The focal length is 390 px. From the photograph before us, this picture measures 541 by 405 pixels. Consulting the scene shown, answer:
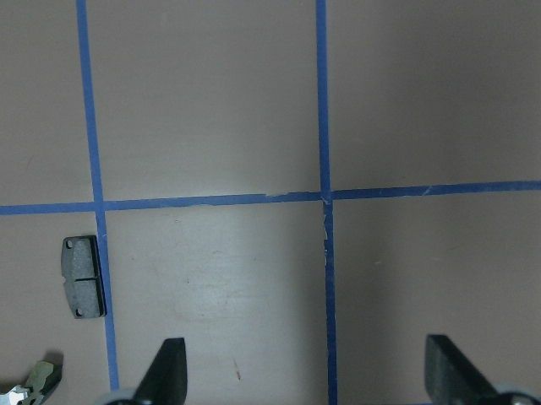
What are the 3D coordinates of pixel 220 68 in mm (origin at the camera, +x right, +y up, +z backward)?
(-53, 138, -398)

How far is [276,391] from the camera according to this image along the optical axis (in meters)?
0.434

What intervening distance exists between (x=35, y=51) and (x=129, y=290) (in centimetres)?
26.7

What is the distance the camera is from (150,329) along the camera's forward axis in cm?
42.9

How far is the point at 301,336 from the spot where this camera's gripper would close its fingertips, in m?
0.280

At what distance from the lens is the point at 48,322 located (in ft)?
1.413

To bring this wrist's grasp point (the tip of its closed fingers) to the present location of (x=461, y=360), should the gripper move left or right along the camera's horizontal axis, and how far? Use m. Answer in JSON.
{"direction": "right", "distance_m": 0.047}

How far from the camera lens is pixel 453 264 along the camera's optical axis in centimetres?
41.4

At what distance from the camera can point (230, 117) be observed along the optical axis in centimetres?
40.3

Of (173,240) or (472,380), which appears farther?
(173,240)

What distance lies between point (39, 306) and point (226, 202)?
0.238 meters

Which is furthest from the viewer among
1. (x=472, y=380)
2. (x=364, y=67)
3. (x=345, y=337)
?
(x=345, y=337)

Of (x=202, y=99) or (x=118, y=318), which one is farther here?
(x=118, y=318)

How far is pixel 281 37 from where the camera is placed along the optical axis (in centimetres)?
39.4

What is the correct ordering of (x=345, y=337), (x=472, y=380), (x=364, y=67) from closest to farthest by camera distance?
(x=472, y=380) → (x=364, y=67) → (x=345, y=337)

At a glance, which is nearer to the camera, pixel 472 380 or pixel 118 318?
pixel 472 380

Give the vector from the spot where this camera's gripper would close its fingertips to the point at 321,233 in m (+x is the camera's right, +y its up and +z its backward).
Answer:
(0.039, 0.027, -0.254)

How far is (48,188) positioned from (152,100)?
14.6 centimetres

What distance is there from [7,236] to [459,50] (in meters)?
0.510

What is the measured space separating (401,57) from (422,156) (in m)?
0.102

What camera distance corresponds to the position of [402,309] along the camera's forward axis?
421mm

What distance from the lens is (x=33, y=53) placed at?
0.401m

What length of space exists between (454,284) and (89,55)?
44.9 centimetres

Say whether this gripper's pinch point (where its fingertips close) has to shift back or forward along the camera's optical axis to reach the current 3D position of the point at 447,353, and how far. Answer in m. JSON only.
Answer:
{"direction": "back", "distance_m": 0.032}

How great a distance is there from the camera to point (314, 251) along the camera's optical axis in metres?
0.416

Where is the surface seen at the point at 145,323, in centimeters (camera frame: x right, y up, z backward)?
(-13.9, -13.1, -42.9)

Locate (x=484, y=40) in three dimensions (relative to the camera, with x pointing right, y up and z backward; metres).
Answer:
(0.211, 0.164, -0.389)
